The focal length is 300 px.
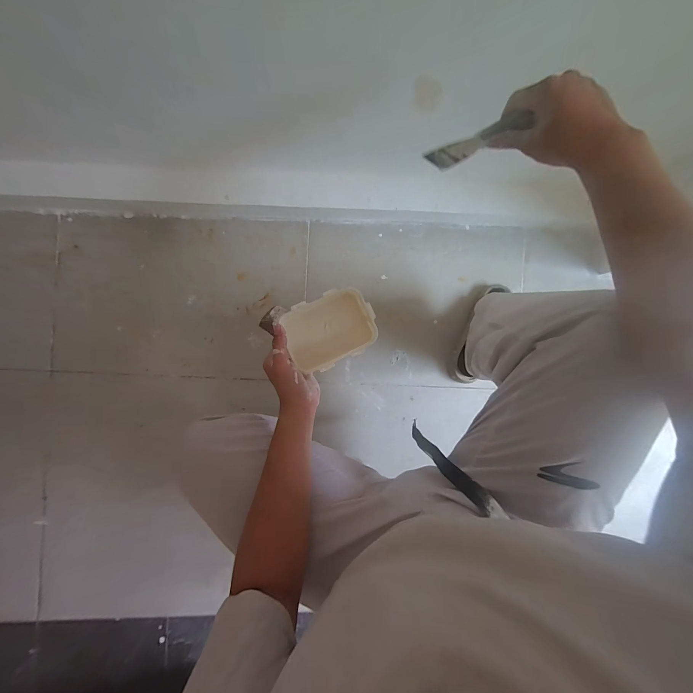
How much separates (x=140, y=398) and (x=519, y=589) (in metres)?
0.808

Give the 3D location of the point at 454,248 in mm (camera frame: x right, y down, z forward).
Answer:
(294, -267, 826)

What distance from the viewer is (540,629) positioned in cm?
19.4

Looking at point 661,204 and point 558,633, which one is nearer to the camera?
point 558,633

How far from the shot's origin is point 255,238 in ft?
2.529

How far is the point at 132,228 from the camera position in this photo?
28.93 inches

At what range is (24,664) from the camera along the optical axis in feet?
2.356

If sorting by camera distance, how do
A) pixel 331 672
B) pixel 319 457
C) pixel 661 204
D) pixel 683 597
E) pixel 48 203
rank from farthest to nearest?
pixel 48 203, pixel 319 457, pixel 661 204, pixel 331 672, pixel 683 597

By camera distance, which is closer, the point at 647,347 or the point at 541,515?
the point at 647,347

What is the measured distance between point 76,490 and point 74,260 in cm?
56.1

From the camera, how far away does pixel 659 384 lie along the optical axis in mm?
282

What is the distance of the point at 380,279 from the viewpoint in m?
0.806

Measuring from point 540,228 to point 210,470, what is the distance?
3.238ft

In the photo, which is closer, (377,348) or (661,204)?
(661,204)

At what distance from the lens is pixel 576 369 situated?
34.7 cm

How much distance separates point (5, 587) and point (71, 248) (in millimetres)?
939

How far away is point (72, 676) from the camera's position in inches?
29.43

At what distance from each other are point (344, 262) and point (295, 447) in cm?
52.2

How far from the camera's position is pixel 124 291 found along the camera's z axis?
753 mm

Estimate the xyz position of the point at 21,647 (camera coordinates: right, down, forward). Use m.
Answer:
(-0.759, 0.704, 0.709)

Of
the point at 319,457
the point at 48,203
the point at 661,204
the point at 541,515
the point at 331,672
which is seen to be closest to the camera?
the point at 331,672

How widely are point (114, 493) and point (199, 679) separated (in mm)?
686

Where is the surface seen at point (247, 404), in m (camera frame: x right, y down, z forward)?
(-0.255, 0.149, 0.783)
